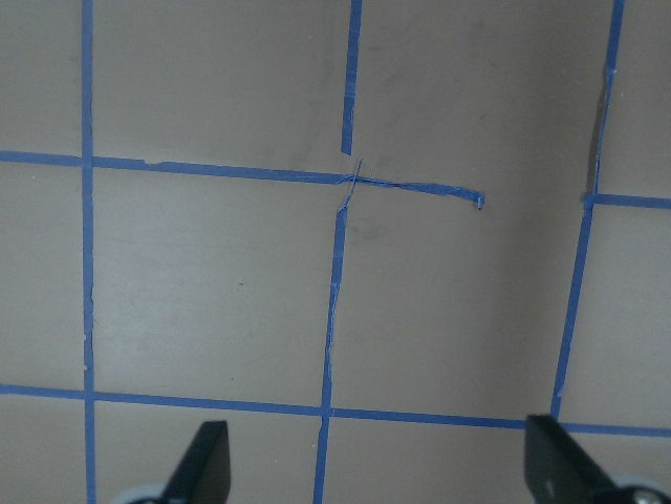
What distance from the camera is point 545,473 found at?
0.132 meters

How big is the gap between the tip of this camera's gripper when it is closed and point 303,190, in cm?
33.2

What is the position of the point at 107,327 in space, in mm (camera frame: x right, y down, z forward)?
(-231, 74, 490)

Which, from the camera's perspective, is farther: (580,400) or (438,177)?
(580,400)

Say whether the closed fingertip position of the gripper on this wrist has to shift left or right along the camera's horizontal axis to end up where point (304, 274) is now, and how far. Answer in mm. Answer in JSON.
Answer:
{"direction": "left", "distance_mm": 44}

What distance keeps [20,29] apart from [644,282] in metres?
0.641

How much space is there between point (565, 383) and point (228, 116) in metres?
0.430

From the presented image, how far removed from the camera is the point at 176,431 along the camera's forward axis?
51.0 centimetres

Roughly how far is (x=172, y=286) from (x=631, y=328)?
18.26 inches

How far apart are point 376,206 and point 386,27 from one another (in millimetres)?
162

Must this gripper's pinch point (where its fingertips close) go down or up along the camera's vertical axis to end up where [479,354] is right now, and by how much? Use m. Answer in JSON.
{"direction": "down", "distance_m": 0.044}

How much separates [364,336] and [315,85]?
247 millimetres

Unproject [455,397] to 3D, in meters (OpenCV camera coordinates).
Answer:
(0.123, 0.148, 0.504)

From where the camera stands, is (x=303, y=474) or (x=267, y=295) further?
(x=303, y=474)

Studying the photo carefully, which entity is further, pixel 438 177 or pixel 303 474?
pixel 303 474

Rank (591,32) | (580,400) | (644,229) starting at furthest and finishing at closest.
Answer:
(580,400)
(644,229)
(591,32)

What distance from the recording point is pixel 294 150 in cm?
46.1

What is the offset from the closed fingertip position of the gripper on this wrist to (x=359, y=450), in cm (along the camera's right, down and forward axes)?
(1.1, 15.0, 35.4)

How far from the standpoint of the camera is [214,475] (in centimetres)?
12.9

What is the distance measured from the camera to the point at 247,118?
1.494ft

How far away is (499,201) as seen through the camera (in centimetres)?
46.9

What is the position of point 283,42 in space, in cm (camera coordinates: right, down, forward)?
(-4.8, -19.3, 44.4)

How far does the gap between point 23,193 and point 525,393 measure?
21.18 inches

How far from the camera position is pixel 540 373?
0.500 metres

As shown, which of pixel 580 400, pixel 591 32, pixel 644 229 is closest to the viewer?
pixel 591 32

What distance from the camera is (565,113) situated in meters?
0.454

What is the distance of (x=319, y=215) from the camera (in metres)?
0.471
